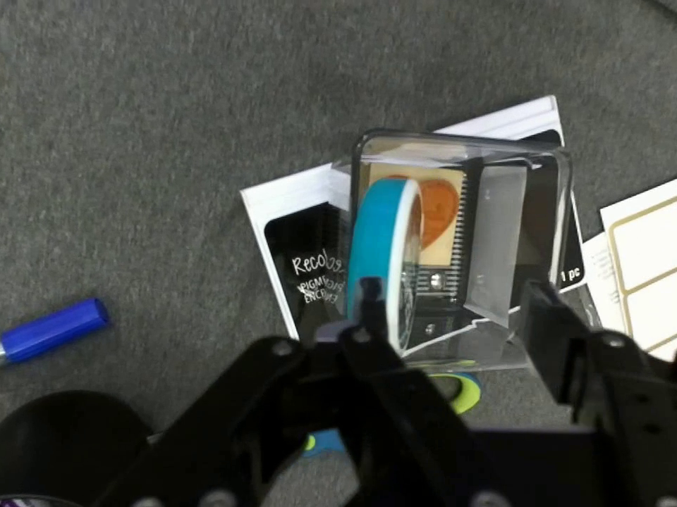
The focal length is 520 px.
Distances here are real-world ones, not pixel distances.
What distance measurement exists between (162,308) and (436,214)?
6.26 inches

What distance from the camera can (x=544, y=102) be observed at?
31.3 cm

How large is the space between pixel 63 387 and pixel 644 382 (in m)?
0.285

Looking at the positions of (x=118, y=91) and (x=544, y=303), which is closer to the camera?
(x=544, y=303)

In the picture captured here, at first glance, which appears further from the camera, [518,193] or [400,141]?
[518,193]

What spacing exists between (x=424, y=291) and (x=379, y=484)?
0.696ft

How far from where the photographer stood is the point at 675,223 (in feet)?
1.179

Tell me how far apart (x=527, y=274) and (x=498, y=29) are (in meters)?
0.153

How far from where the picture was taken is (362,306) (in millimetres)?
145

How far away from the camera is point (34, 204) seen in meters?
0.269

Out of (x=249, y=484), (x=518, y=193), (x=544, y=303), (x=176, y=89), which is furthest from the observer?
(x=176, y=89)

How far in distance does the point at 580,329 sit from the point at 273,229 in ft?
0.611

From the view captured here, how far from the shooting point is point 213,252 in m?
0.293

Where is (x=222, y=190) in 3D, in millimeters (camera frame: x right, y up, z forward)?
(-63, 35, 288)

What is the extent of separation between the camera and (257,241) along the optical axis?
0.296 m

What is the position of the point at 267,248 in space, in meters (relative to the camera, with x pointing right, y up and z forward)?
(-0.039, 0.002, 0.286)

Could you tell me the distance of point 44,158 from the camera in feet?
0.875

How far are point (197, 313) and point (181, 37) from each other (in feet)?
0.482

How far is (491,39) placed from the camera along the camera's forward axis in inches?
12.11

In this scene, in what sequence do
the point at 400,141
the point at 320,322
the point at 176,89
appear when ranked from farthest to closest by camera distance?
the point at 320,322, the point at 176,89, the point at 400,141

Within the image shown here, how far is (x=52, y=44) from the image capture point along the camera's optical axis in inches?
10.20

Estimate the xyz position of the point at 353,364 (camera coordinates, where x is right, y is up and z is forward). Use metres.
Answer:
(0.003, -0.024, 0.112)
